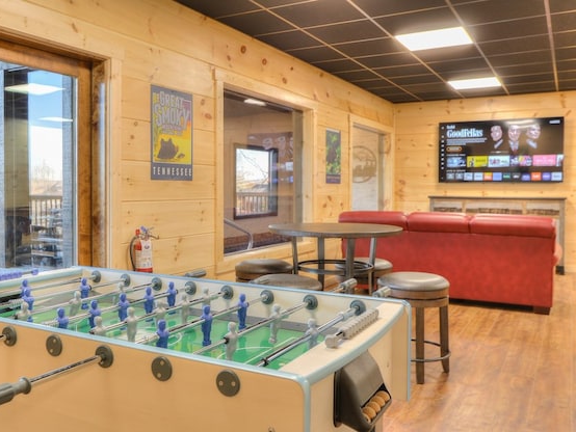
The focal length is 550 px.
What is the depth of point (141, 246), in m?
3.58
